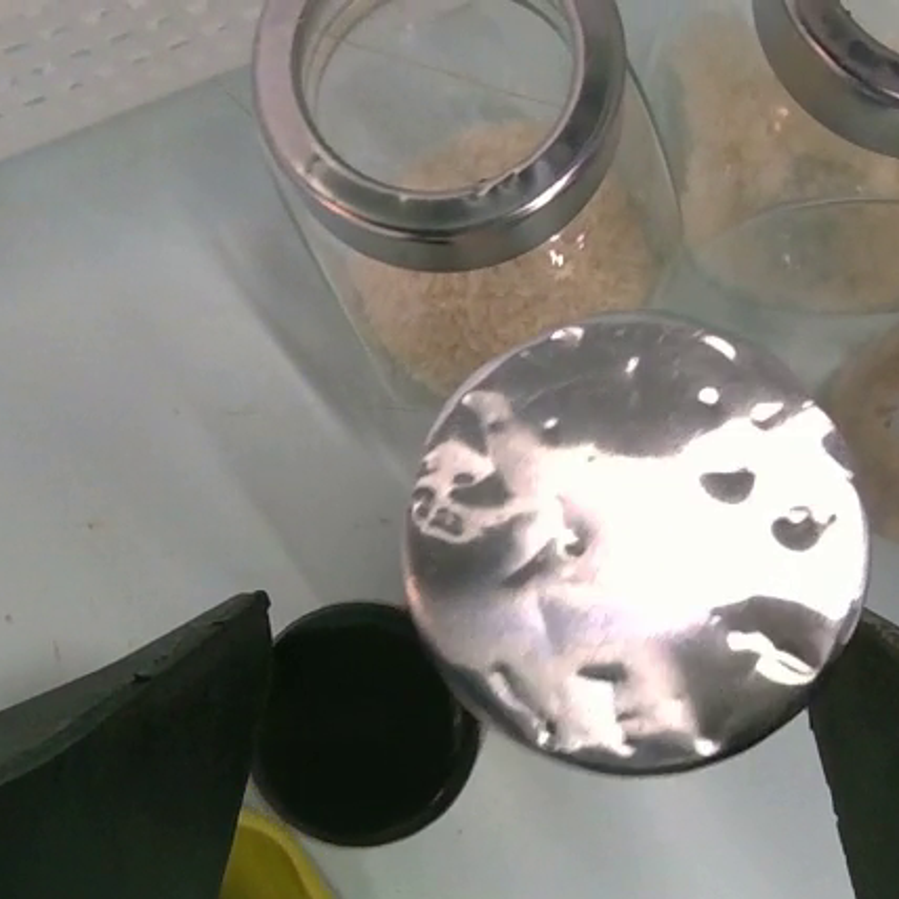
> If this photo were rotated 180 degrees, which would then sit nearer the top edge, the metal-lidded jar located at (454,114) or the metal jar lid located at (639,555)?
the metal jar lid
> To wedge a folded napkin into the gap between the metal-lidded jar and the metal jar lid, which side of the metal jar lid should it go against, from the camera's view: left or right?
left
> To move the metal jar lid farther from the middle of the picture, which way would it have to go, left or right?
right
